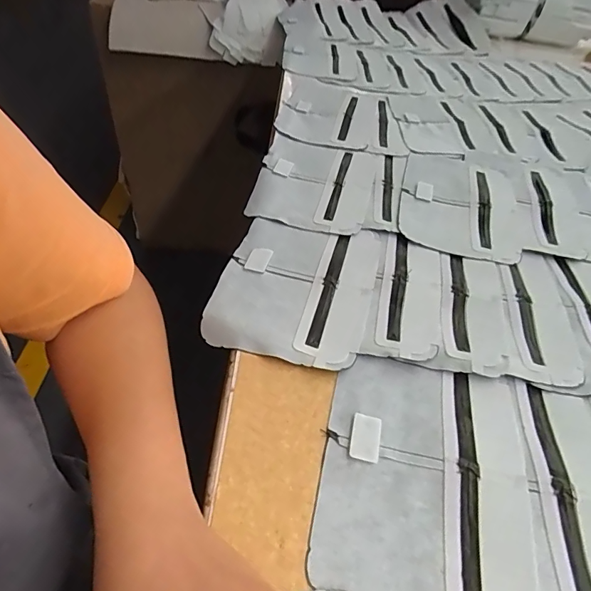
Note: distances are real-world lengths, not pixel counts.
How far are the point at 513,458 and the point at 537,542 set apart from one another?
50 mm

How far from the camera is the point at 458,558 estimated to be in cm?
25.3

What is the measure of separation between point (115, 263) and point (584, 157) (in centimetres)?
74.6

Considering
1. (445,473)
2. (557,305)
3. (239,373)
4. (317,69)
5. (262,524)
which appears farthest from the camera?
(317,69)

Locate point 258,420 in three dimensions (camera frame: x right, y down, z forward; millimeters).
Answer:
(-26, 86, 300)

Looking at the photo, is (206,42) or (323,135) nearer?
(323,135)

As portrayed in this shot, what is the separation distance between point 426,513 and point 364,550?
46mm

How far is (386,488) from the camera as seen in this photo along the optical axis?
0.279 metres

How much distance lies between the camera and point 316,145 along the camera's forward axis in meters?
0.563

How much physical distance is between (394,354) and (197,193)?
0.786 metres

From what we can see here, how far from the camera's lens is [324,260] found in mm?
409

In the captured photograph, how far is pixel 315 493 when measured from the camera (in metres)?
0.271

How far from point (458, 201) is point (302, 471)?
1.170ft

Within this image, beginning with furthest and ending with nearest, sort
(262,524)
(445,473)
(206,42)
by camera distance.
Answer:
(206,42)
(445,473)
(262,524)

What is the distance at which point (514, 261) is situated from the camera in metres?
0.437

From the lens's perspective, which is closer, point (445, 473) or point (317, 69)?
point (445, 473)

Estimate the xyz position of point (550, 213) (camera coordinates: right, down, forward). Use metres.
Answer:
(0.292, -0.093, 0.502)

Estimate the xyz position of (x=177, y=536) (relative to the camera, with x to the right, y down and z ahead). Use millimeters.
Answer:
(-57, 116, 212)

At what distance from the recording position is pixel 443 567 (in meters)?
0.250

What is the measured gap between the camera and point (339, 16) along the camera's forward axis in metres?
0.915

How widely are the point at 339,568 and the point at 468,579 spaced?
2.88 inches

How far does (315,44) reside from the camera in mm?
835

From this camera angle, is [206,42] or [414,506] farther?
[206,42]
